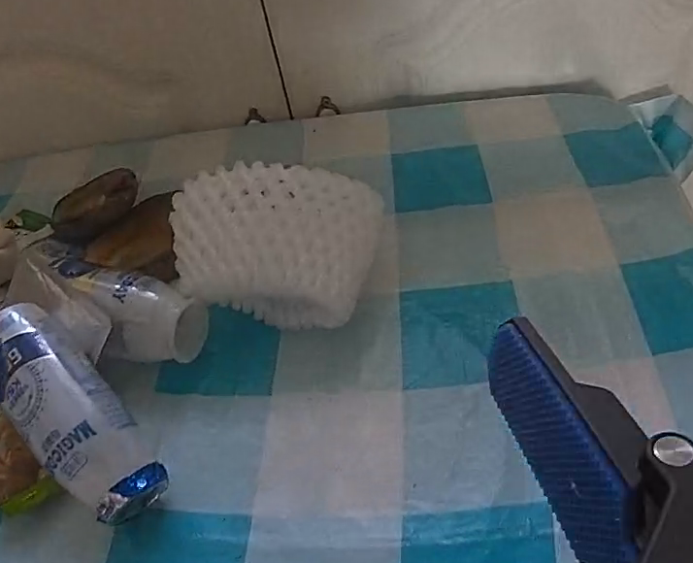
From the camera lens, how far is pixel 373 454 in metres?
0.233

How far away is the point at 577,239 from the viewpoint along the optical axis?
294 millimetres

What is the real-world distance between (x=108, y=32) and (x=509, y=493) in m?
0.366

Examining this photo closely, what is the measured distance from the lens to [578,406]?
3.65 inches

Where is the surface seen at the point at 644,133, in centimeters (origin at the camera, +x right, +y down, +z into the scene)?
(19.4, -8.4, 34.1)

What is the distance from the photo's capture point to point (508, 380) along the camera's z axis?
4.56 inches

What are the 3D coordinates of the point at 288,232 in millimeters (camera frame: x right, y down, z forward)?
(-26, -22, 264)

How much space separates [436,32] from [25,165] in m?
0.330

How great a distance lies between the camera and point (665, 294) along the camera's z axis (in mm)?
259

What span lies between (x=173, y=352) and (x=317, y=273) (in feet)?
0.237

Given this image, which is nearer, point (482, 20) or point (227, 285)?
point (227, 285)

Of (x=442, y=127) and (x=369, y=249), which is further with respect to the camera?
(x=442, y=127)

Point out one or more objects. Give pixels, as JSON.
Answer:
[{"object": "white foam fruit net", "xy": [279, 243]}]

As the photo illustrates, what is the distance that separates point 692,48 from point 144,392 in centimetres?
43.7

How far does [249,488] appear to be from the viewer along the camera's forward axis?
0.228 m

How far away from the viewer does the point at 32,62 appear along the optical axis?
37.2 centimetres

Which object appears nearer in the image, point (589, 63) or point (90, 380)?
point (90, 380)

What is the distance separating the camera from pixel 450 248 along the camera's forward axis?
0.304 m
